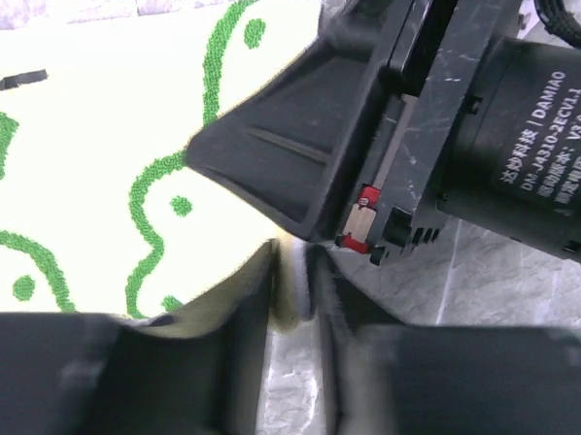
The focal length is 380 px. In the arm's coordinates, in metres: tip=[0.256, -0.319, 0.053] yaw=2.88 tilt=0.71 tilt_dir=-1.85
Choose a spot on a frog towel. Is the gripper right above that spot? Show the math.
Frog towel: at (113, 229)
Where the gripper would land: (294, 252)
Offset right in the picture ≈ -0.094 m
Offset up in the picture ≈ -0.001 m
Picture right, in the arm's axes = (cos(yaw), sin(yaw)) = (cos(2.88), sin(2.88)) = (-0.966, 0.259)
Picture up, in the arm's axes = (-sin(yaw), cos(yaw)) = (-0.259, -0.966)
Move = offset right × picture right + offset up × picture up = -0.094 × (-0.966, 0.259) + (-0.001) × (-0.259, -0.966) = (0.091, -0.023) m
Target = tip + move = (0.256, -0.319) + (0.091, -0.023) = (0.347, -0.342) m
Distance to move = √(0.091² + (-0.023)²) = 0.094 m
Lined up (within 0.02 m)? 0.094 ≥ 0.02, so no
